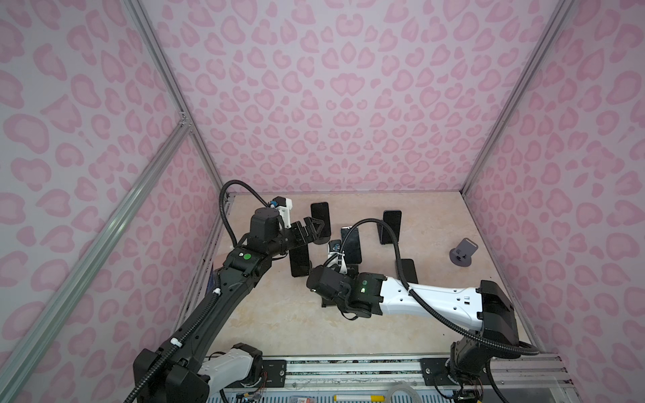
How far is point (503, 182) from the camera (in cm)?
101.3
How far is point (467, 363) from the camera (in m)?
0.60
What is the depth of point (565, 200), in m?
0.76
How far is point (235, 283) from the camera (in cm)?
49.1
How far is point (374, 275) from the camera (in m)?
0.54
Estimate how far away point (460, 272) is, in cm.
96.3
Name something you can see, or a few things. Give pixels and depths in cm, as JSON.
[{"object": "grey round stand", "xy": [461, 256], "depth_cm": 95.7}, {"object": "back centre black phone", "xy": [320, 210], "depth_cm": 97.2}, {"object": "left black phone", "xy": [299, 258], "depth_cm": 90.9}]
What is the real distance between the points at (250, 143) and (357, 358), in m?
0.90
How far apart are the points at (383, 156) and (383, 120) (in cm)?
17.0
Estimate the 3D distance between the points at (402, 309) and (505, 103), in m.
0.90
